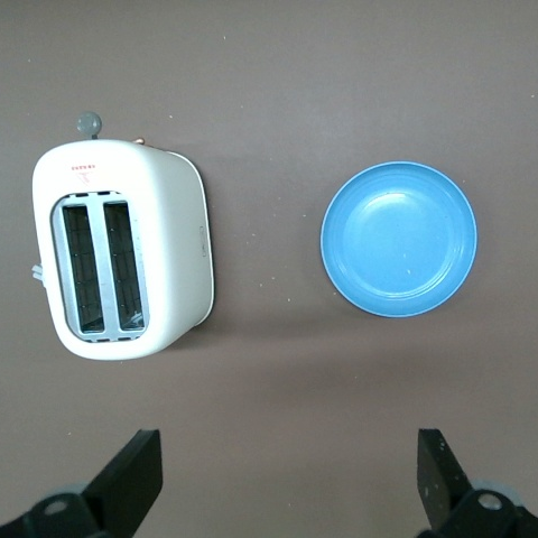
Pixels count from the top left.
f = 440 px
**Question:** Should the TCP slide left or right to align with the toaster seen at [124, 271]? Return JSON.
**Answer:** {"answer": "left"}

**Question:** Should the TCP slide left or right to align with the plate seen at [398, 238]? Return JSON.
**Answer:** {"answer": "right"}

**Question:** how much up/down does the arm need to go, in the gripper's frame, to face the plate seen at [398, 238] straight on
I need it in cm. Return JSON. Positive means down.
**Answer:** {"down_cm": -7.3}

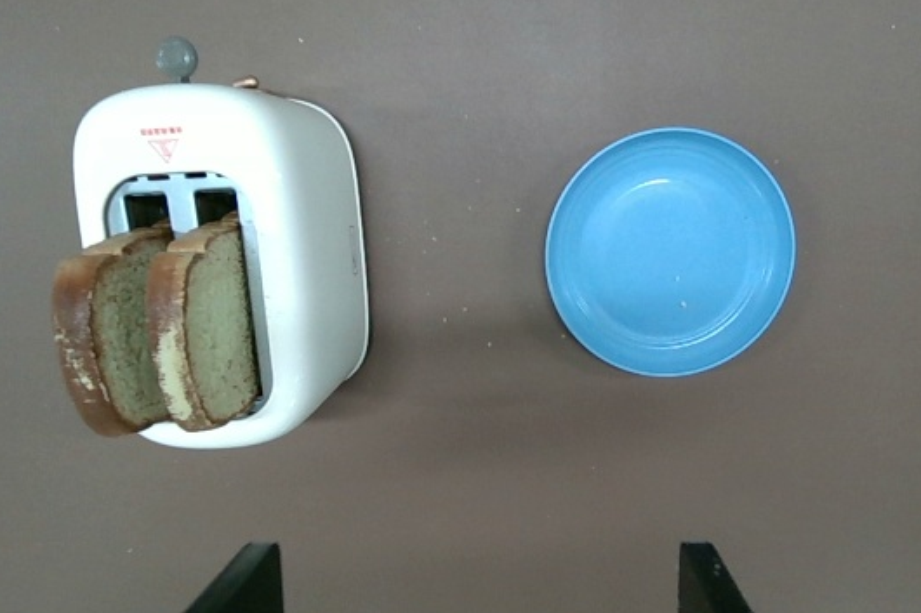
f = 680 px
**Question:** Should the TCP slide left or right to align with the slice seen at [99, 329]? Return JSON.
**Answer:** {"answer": "left"}

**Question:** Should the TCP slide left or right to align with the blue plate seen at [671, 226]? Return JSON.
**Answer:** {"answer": "right"}

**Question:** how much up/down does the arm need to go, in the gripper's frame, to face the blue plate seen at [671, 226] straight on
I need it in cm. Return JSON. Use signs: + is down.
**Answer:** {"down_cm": -9.0}

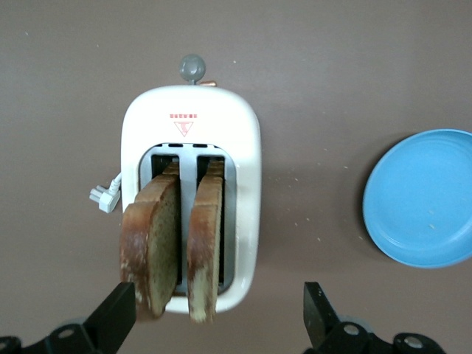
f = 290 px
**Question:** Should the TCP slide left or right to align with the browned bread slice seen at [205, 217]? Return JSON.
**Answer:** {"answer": "left"}

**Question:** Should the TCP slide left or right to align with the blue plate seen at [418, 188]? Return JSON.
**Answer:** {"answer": "right"}

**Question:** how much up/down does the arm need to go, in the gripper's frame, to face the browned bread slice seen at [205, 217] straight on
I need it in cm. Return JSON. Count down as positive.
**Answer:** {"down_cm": -3.3}

